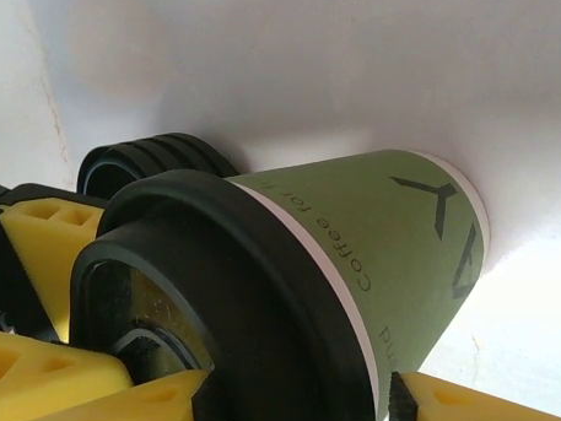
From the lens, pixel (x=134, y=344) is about 110 millimeters away.
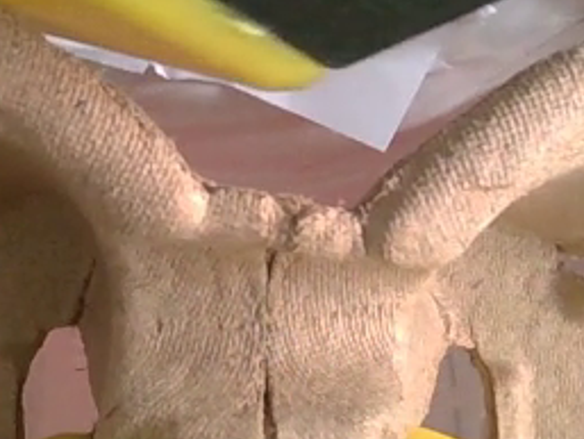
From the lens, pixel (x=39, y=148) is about 78 millimeters away.
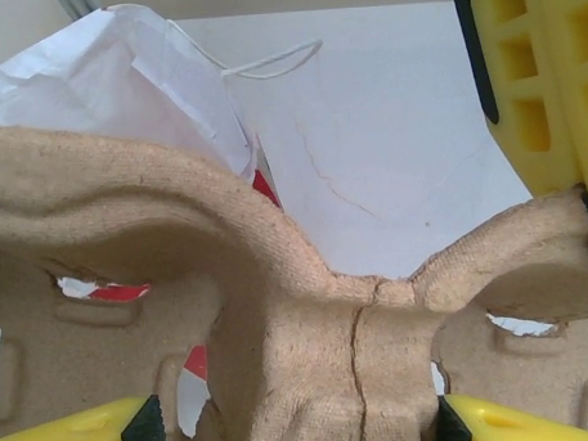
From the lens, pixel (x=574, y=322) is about 122 millimeters away.
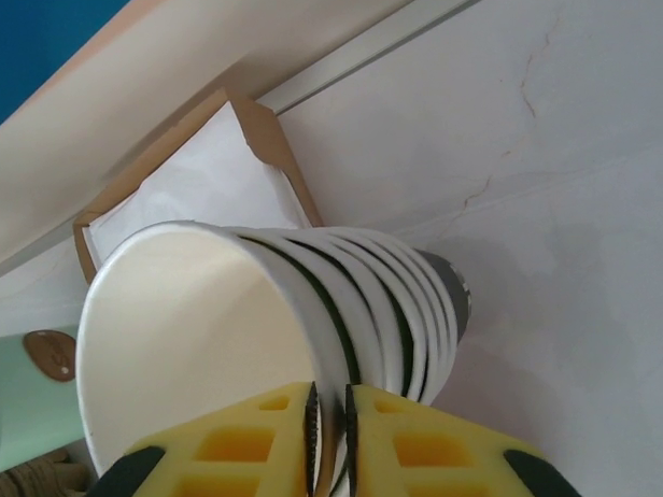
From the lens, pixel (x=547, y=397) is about 250 millimeters away.
